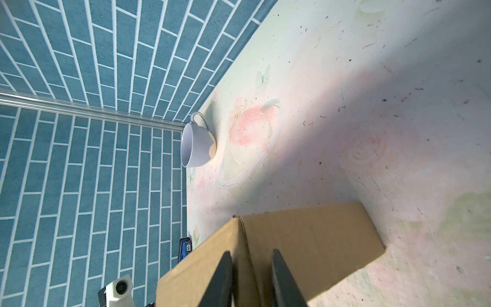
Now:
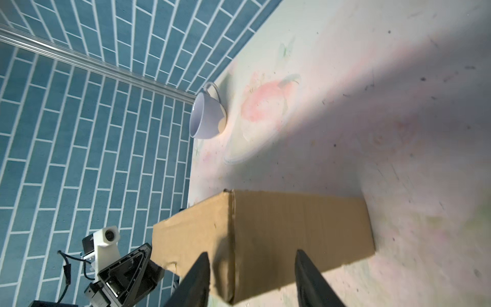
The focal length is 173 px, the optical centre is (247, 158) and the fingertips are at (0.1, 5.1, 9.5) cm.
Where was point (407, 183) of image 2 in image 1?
[388, 193]
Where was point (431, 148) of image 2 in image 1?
[402, 159]
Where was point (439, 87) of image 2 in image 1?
[399, 107]
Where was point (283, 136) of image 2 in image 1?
[272, 157]
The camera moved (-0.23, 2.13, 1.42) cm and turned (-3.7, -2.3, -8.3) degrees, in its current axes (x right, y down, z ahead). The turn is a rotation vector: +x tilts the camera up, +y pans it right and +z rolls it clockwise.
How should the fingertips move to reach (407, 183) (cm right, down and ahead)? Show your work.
In image 1: (388, 193)
Lens distortion: small
Without the rotation = (388, 193) rotated by (3.7, 2.3, 8.3) degrees = (392, 203)
Shift in y = 203 - 183 = 20 px
Pixels from centre = 203 - 158 = 45 px
Depth = (focal length · move down - pixels from centre · move ahead) / shift = (173 · 2.13 - 45 · 1.42) / 20 = (368.49 - 63.9) / 20 = 304.59 / 20 = 15.2 cm
Right of the camera ≈ 14.1 cm
Down from the camera ≈ 2.0 cm
From the fingertips = (right, down, depth) - fingertips = (14.1, 2.0, 15.2) - (0.1, 5.1, 9.5) = (14.0, -3.1, 5.7) cm
Between the fingers? no
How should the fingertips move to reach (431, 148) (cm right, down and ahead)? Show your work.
In image 1: (402, 159)
Lens distortion: small
Without the rotation = (402, 159) rotated by (3.7, 2.3, 8.3) degrees = (414, 171)
Shift in y = 171 - 148 = 23 px
Pixels from centre = 171 - 158 = 13 px
Depth = (focal length · move down - pixels from centre · move ahead) / shift = (173 · 2.13 - 13 · 1.42) / 23 = (368.49 - 18.46) / 23 = 350.03 / 23 = 15.2 cm
Right of the camera = (x - centre x) · depth / focal length = (431 - 247) · 15.2 / 173 = 16.2 cm
Down from the camera = (y - centre y) · depth / focal length = (148 - 158) · 15.2 / 173 = -0.9 cm
From the fingertips = (right, down, depth) - fingertips = (16.2, -0.9, 15.2) - (0.1, 5.1, 9.5) = (16.1, -6.0, 5.7) cm
Between the fingers? no
